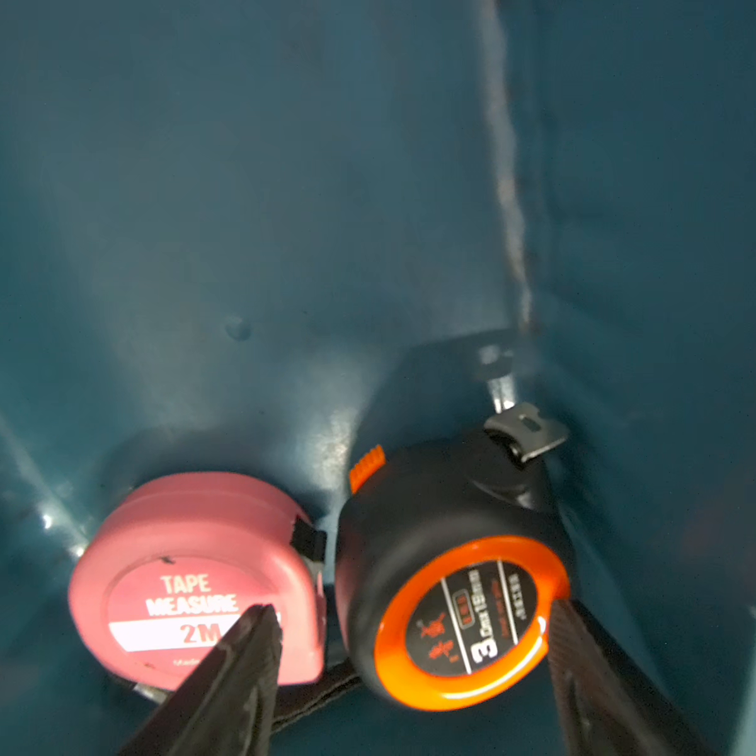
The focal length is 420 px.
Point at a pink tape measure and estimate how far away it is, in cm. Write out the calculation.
Position in the image: (194, 552)
Edges: (71, 582), (320, 580)
Span in the image = sqrt((320 - 71)**2 + (582 - 580)**2) = 249 px
Actual span ~ 5.8 cm
Distance = focal length * actual span / span in the image = 420 * 5.8 / 249 = 9.8 cm
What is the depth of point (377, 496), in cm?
9.8
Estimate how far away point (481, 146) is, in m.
0.09
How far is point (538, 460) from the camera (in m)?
0.10
